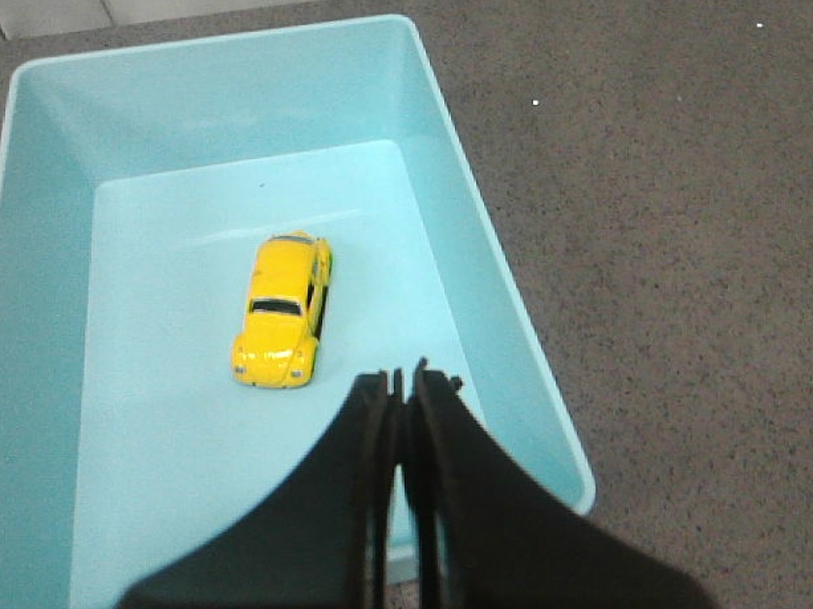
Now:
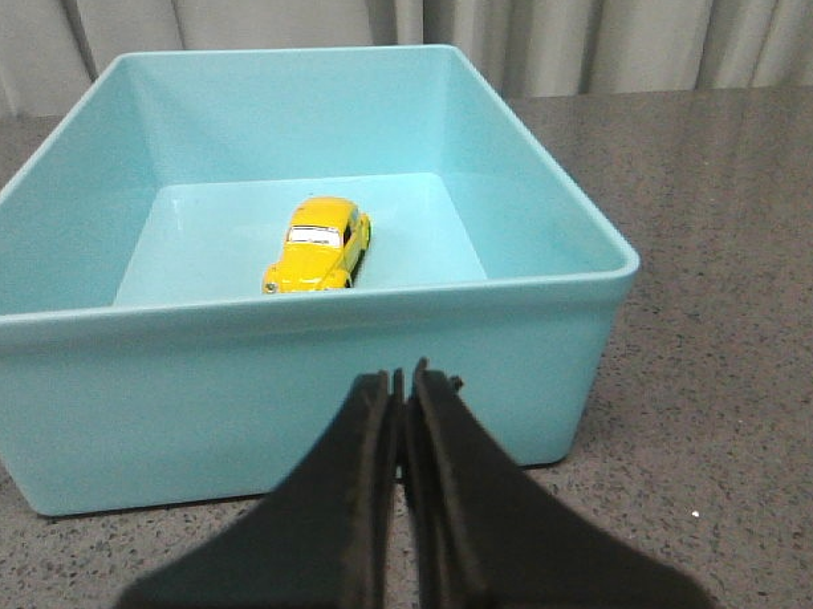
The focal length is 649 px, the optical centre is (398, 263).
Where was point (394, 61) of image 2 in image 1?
[340, 39]
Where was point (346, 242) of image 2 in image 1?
[310, 304]
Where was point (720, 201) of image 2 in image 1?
[686, 165]
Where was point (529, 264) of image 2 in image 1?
[492, 363]
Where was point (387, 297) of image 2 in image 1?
hidden
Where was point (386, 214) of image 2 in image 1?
[345, 213]
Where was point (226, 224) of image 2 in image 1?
[178, 242]
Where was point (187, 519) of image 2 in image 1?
out of view
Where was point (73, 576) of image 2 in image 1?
out of view
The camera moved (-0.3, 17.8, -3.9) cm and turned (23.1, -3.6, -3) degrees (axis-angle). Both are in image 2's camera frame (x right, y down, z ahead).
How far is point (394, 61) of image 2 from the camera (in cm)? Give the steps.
Same point in image 1: (340, 39)
Lens distortion: small
Without the rotation = (340, 39) rotated by (-23.1, 3.6, 3) degrees = (388, 308)
Parallax in y = 308 - 61 = 247 px
Pixels from centre = 308 - 263 = 45 px
Depth = (focal length * move down - pixels from centre * move ahead) / parallax = (649 * 17.8 - 45 * (-3.9)) / 247 = (11552.2 - (-175.5)) / 247 = 11727.7 / 247 = 47.5 cm
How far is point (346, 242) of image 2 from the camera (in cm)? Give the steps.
Same point in image 1: (310, 304)
Lens distortion: small
Without the rotation = (310, 304) rotated by (-23.1, 3.6, 3) degrees = (334, 584)
Parallax in y = 584 - 242 = 342 px
Pixels from centre = 584 - 263 = 321 px
Depth = (focal length * move down - pixels from centre * move ahead) / parallax = (649 * 17.8 - 321 * (-3.9)) / 342 = (11552.2 - (-1251.9)) / 342 = 12804.1 / 342 = 37.4 cm
